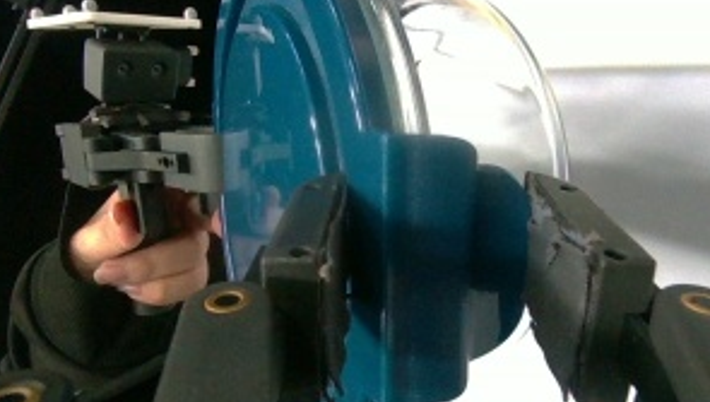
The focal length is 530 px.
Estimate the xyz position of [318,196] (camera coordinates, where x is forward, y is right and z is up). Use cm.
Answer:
(9.2, -0.6, 0.1)

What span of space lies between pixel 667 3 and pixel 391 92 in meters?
0.237

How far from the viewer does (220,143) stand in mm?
218

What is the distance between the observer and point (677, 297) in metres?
0.069

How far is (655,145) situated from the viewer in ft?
0.832

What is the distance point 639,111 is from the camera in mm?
269

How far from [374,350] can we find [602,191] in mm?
220

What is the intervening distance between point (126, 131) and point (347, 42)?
199 mm

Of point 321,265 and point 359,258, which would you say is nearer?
point 321,265

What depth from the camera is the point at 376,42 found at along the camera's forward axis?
106 millimetres

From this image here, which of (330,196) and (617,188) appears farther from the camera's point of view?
(617,188)

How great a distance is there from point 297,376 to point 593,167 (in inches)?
9.96

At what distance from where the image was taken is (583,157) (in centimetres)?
28.8

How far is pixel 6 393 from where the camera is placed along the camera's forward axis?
5.9 cm

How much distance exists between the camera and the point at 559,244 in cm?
8.3

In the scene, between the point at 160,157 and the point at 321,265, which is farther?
the point at 160,157

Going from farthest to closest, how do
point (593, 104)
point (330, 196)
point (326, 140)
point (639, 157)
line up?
point (593, 104)
point (639, 157)
point (326, 140)
point (330, 196)

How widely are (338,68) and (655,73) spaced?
22.8 cm

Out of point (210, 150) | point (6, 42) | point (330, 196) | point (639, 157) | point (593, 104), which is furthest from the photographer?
point (6, 42)

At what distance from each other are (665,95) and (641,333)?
239mm

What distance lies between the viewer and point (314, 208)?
88 mm

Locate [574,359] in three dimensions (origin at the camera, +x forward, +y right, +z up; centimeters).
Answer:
(7.5, 3.2, -2.3)

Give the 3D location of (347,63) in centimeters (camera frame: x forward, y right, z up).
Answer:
(10.3, -0.1, 2.7)
